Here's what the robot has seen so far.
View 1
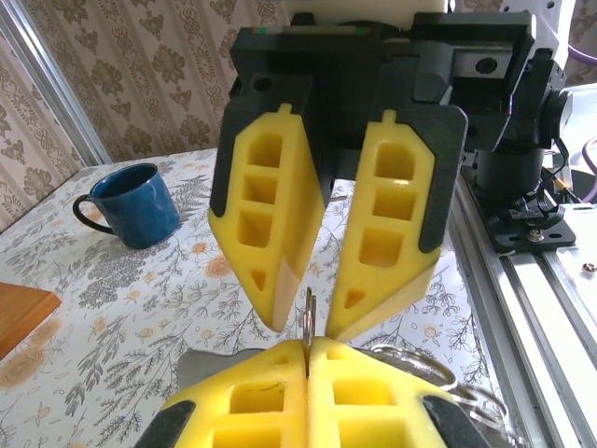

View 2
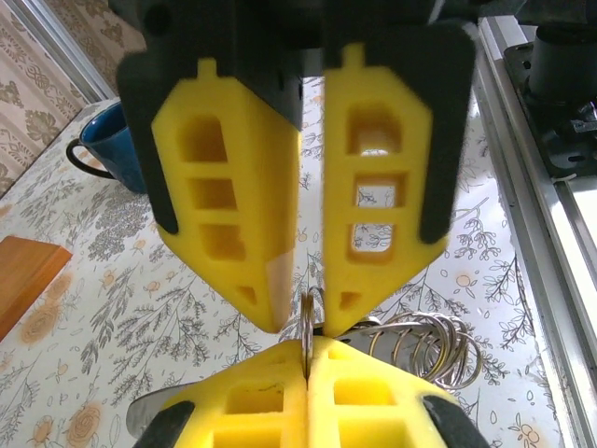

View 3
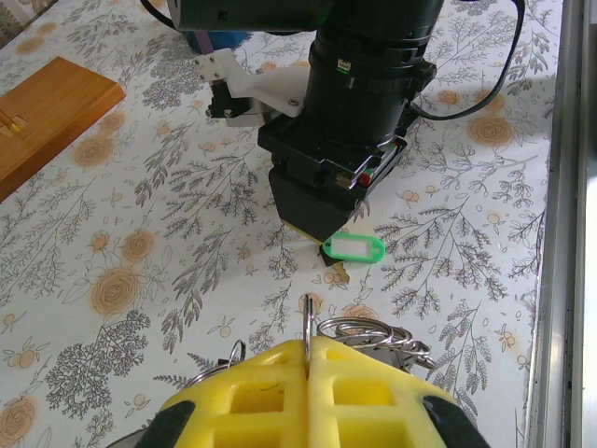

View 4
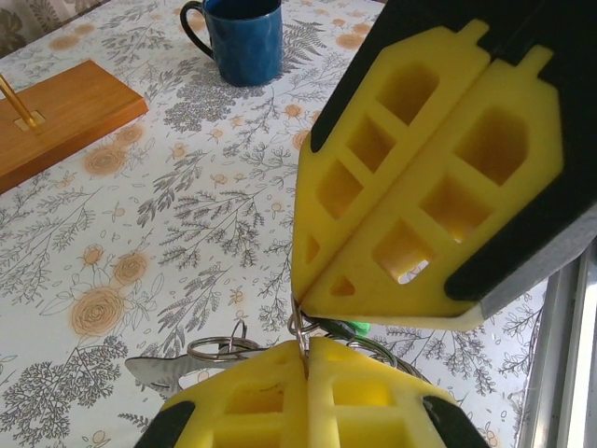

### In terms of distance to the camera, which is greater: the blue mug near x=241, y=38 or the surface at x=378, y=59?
the blue mug near x=241, y=38

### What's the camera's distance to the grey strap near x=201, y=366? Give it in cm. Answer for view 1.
31.0 centimeters

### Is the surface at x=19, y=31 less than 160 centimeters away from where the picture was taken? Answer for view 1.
yep

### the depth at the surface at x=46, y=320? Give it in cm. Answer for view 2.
36.0 centimeters

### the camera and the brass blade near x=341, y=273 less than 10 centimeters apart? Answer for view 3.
nope

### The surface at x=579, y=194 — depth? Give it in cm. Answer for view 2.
26.7 centimeters

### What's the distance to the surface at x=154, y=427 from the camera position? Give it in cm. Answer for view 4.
5.8 centimeters

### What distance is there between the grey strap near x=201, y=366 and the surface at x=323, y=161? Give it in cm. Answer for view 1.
24.3 centimeters

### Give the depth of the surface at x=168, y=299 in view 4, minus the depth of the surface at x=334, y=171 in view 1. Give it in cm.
13.3 centimeters

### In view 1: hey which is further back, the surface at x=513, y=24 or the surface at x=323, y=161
the surface at x=323, y=161

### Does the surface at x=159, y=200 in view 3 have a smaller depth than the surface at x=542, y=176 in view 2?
nope

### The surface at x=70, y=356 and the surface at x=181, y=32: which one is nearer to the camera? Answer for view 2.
the surface at x=181, y=32

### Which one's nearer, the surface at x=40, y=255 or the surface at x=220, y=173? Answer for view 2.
the surface at x=220, y=173

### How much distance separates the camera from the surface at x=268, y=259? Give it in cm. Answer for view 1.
10.4 centimeters

